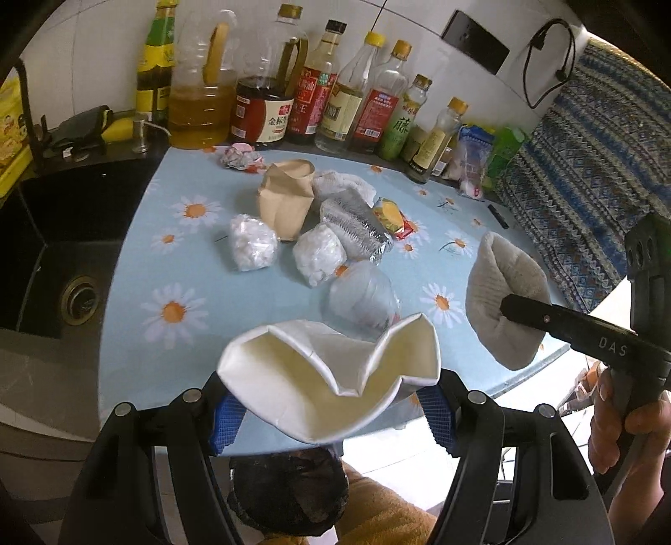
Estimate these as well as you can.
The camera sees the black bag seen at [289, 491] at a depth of 17.3 inches.
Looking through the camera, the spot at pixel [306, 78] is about 12.8 inches away.
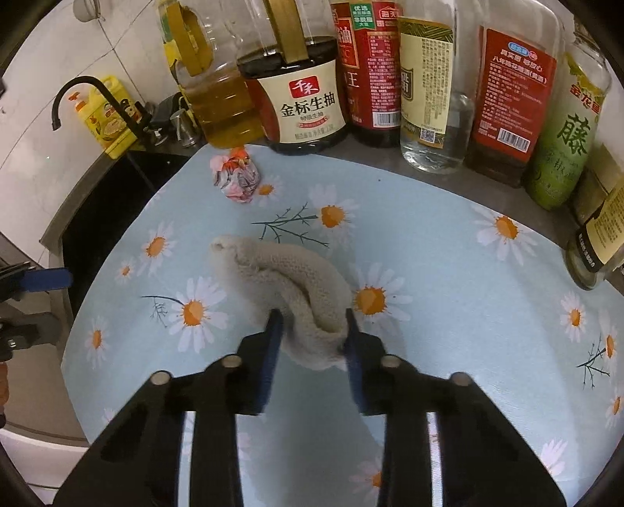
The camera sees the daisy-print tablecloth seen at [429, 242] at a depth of 6.2 inches.
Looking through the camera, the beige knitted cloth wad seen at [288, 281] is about 4.1 inches away.
